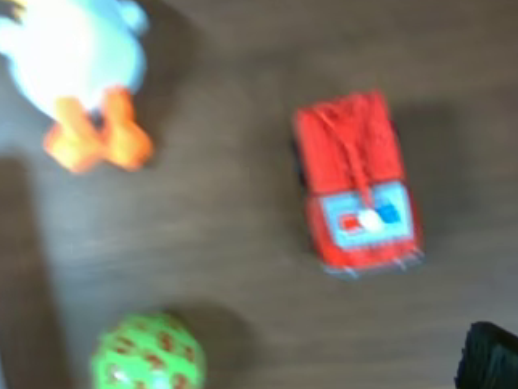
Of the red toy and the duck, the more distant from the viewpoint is the duck.
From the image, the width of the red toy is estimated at 5.1cm.
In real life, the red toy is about 9.4cm long.
